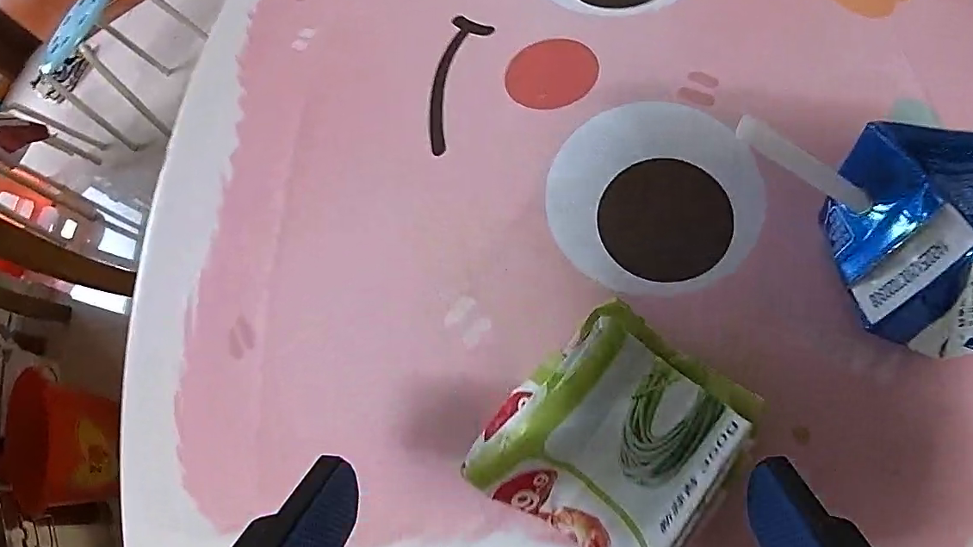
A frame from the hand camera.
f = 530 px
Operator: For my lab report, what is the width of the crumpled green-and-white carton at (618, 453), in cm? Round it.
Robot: About 5 centimeters.
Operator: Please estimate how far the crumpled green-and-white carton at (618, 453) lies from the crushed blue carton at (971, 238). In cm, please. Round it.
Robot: About 11 centimeters.
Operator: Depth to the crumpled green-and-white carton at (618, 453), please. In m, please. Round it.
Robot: About 0.12 meters.
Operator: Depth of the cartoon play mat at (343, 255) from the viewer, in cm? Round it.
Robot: About 17 centimeters.
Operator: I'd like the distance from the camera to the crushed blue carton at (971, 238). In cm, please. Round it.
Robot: About 10 centimeters.
